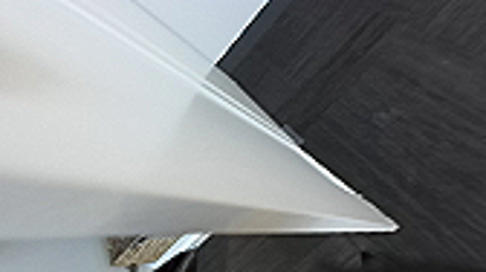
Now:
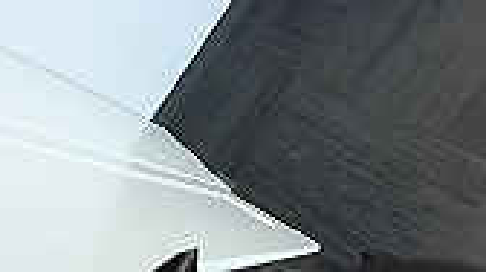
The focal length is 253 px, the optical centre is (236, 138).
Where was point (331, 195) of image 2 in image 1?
[425, 164]
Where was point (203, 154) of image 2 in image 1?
[270, 106]
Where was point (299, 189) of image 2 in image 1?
[382, 153]
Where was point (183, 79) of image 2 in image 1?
[254, 24]
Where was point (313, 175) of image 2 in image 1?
[404, 139]
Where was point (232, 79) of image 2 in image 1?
[313, 26]
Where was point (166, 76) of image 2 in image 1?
[239, 17]
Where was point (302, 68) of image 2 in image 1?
[406, 14]
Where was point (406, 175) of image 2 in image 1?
out of view
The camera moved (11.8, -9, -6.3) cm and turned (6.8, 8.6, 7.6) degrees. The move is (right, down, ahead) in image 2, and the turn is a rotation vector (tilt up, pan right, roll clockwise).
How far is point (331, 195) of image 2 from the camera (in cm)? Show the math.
Match in image 1: (425, 164)
Lens distortion: small
Without the rotation = (425, 164) rotated by (-6.8, -8.6, -7.6) degrees = (377, 170)
Shift in x = 377 − 331 = 46 px
Pixels from centre = 377 − 236 = 141 px
Depth = (focal length × move right − pixels from centre × move ahead) / shift = (253 × 11.8 − 141 × (-6.3)) / 46 = (2985.4 − (-888.3)) / 46 = 3873.7 / 46 = 84.2 cm
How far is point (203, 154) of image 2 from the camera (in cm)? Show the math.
Match in image 1: (270, 106)
Lens distortion: small
Without the rotation = (270, 106) rotated by (-6.8, -8.6, -7.6) degrees = (229, 135)
Shift in x = 229 − 203 = 26 px
Pixels from centre = 229 − 236 = -7 px
Depth = (focal length × move right − pixels from centre × move ahead) / shift = (253 × 11.8 − (-7) × (-6.3)) / 26 = (2985.4 − 44.1) / 26 = 2941.3 / 26 = 113.1 cm
